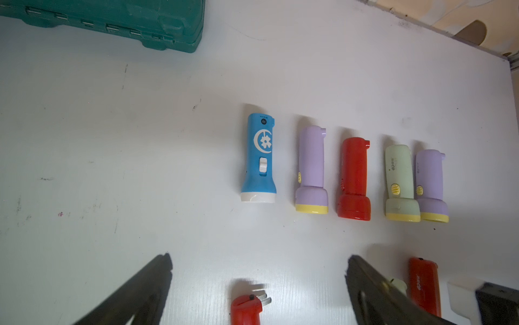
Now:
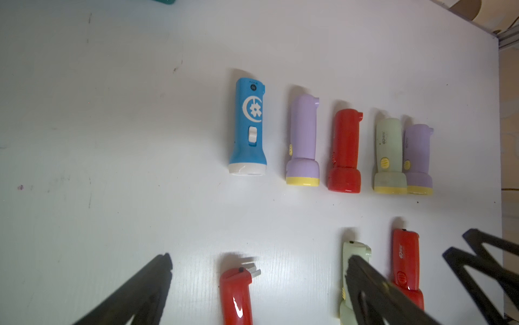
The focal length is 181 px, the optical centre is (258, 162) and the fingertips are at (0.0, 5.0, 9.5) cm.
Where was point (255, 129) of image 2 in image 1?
[266, 160]
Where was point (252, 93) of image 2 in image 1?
[262, 127]
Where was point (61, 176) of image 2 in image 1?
[94, 204]
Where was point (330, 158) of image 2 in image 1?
[339, 184]
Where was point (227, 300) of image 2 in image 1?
out of view
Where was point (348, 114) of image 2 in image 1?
[355, 142]
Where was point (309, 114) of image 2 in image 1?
[317, 144]
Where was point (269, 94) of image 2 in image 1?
[278, 125]
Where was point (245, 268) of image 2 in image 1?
[256, 296]
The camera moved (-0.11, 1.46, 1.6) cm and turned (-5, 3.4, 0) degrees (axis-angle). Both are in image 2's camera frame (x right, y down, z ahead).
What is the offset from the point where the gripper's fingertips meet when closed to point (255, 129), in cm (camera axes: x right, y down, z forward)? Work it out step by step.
Same point in image 1: (266, 160)
Lens distortion: small, but non-square pixels can throw off triangulation
Depth ≈ 22.0 cm
Right of the camera ≈ -0.4 cm
Down from the camera ≈ -3.8 cm
From the fingertips = (right, down, depth) - fingertips = (-0.4, -3.8, 22.0) - (0.0, 5.0, 9.5) = (-0.4, -8.8, 12.5) cm
Between the fingers? no
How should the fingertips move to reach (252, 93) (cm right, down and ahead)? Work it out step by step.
Same point in image 1: (262, 127)
Lens distortion: small, but non-square pixels can throw off triangulation
Depth ≈ 22.7 cm
Right of the camera ≈ -0.9 cm
Down from the camera ≈ -8.1 cm
From the fingertips = (right, down, depth) - fingertips = (-0.9, -8.1, 22.7) - (0.0, 5.0, 9.5) = (-0.9, -13.1, 13.2) cm
Between the fingers? no
